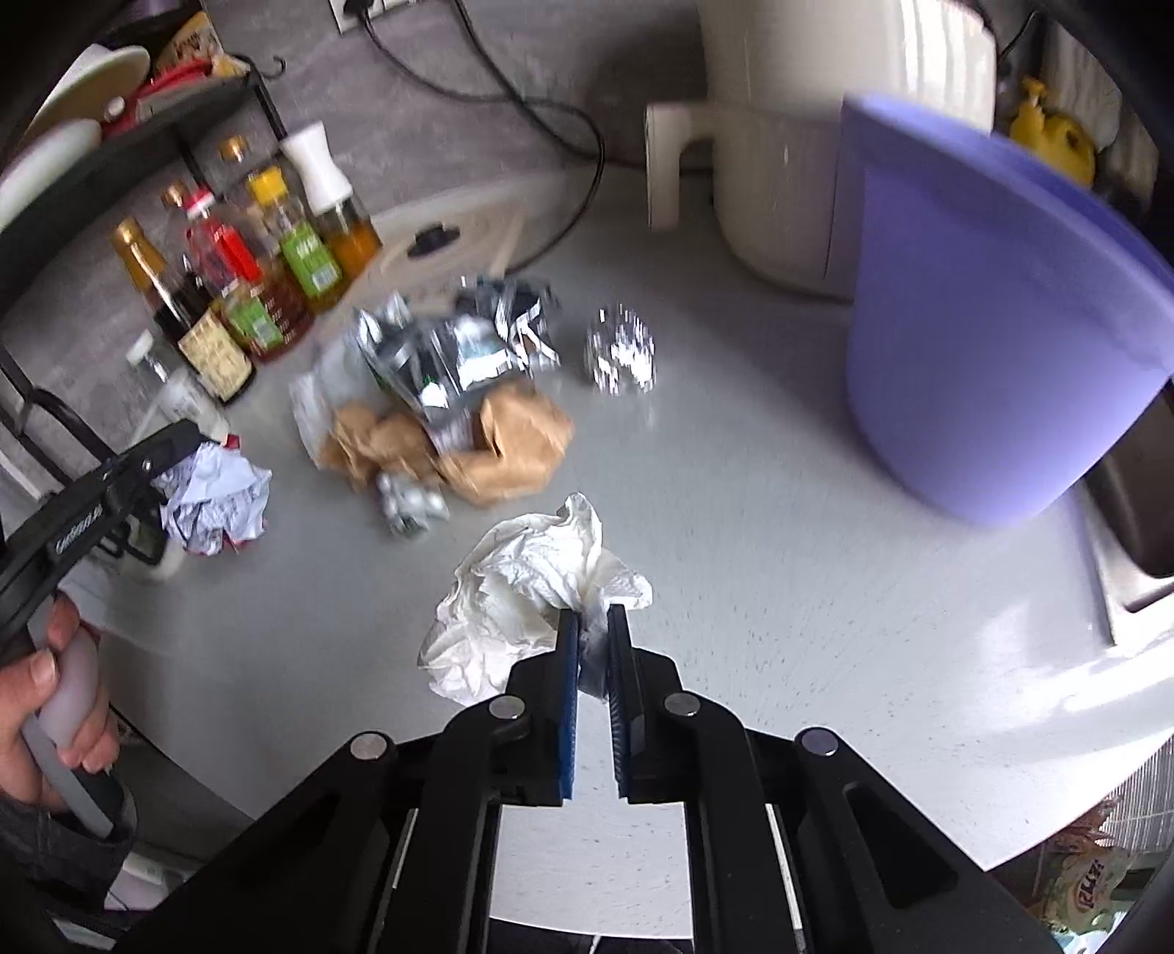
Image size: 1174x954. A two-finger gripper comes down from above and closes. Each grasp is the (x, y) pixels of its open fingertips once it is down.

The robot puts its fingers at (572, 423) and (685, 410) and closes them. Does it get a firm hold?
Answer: No

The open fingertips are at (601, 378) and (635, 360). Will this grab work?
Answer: No

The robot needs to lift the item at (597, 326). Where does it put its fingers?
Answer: [[570, 376], [670, 360]]

